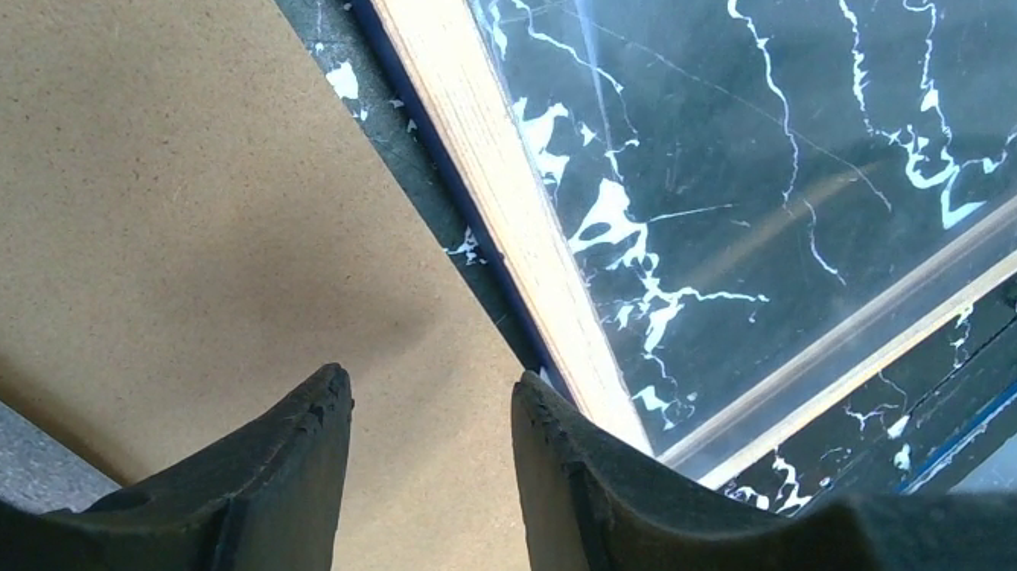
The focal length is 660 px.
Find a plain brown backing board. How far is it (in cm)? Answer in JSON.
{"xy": [107, 204], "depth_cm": 12.5}
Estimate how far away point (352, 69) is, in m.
0.13
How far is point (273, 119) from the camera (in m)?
0.13
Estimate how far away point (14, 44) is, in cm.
10.7
